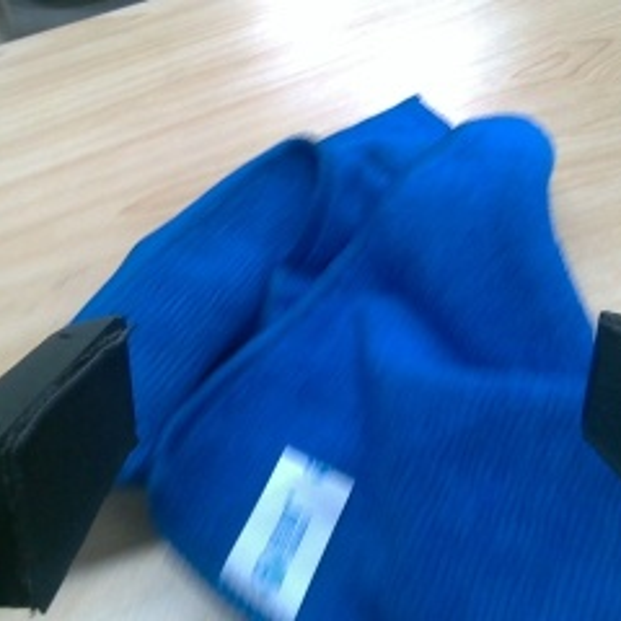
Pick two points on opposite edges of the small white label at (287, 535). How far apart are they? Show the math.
Physical size ≈ 2.0 cm
Opposite edges: (251, 517), (321, 552)
Size in pixels = √((321 − 251)² + (552 − 517)²) = 78 px
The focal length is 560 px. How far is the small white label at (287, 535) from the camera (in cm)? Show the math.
Distance = focal length × physical size / size in pixels = 560 × 2.0 / 78 = 14.4 cm
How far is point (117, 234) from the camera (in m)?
0.23
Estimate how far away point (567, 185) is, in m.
0.22
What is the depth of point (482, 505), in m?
0.14
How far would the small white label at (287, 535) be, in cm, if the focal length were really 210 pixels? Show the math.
Distance = focal length × physical size / size in pixels = 210 × 2.0 / 78 = 5.4 cm
